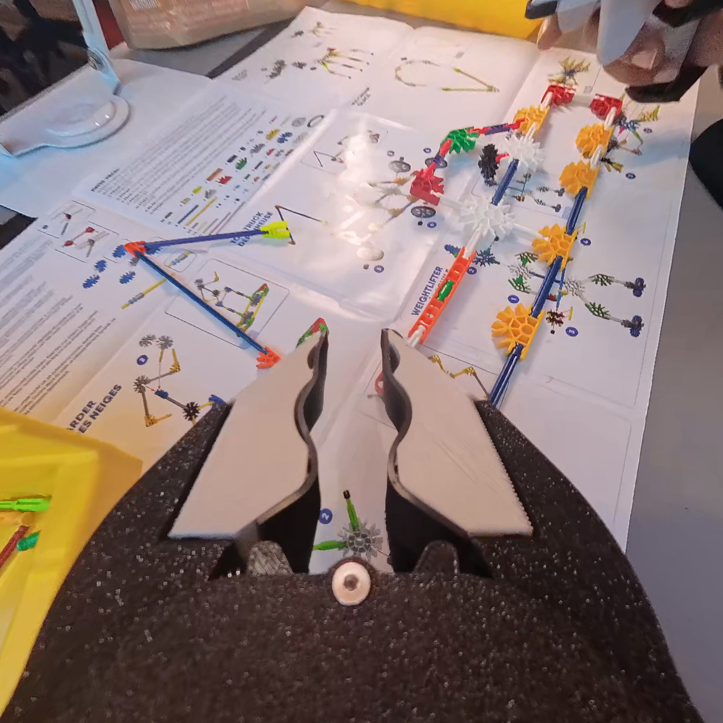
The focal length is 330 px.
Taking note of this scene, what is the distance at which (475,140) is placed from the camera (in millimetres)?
275

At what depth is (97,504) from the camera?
4.87 inches

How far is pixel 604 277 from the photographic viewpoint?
219 millimetres

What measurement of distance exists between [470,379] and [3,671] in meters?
0.209

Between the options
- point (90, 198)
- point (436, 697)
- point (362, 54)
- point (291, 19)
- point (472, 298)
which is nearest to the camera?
point (436, 697)

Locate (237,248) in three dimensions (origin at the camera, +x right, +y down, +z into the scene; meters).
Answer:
(-0.090, -0.081, 0.244)

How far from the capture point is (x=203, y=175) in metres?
0.286

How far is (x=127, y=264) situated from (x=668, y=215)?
38.6 centimetres

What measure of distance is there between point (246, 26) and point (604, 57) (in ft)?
1.328

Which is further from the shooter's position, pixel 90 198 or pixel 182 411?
pixel 90 198

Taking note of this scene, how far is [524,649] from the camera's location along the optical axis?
4.4 centimetres

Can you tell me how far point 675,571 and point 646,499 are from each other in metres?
0.029

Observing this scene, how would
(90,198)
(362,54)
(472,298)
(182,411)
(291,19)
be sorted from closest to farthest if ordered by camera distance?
1. (182,411)
2. (472,298)
3. (90,198)
4. (362,54)
5. (291,19)

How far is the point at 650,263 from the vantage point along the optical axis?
22.2 cm

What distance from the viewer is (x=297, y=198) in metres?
0.267

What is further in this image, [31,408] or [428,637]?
[31,408]

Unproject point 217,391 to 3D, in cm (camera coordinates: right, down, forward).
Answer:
(-8.3, 1.8, 19.2)

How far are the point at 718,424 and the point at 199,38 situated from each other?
587 mm

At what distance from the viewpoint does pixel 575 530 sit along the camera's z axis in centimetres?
6.3

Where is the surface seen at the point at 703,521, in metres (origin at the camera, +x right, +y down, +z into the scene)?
(0.156, 0.073, 0.151)

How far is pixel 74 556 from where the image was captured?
0.113 meters

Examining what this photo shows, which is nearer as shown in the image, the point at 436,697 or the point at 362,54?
the point at 436,697

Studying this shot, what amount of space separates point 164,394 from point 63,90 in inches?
15.40
